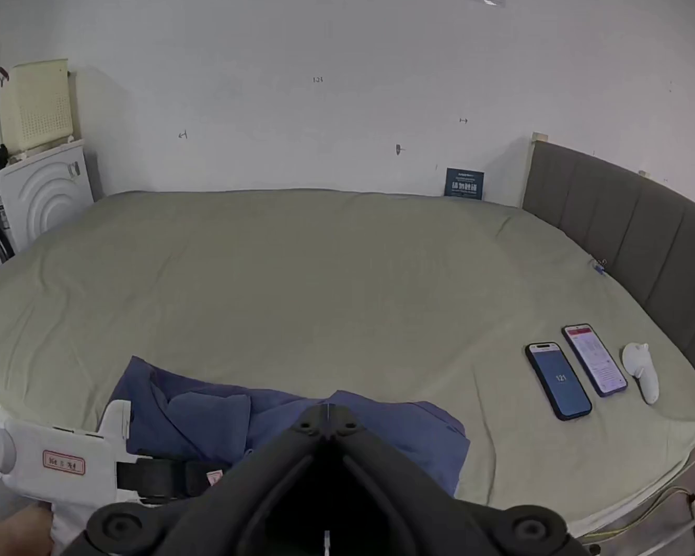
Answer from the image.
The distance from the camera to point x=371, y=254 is 0.694 meters.
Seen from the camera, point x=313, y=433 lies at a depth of 0.086 meters.
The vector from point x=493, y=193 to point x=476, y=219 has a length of 0.416 meters.
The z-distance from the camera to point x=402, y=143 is 1.155 meters.
